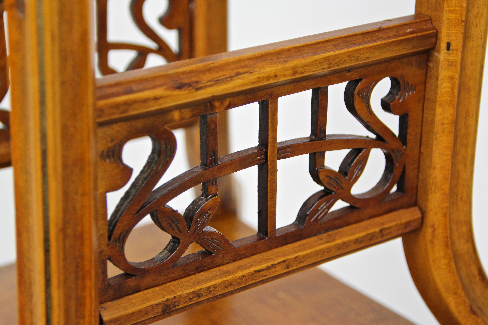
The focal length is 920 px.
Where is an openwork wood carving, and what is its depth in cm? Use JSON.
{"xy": [266, 164], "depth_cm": 64.5}
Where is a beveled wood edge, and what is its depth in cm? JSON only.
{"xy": [259, 68], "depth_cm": 60.4}
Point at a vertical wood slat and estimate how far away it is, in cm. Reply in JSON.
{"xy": [267, 167], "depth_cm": 64.5}
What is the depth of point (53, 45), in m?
0.517
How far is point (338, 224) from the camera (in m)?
0.704
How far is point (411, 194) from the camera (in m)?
0.733
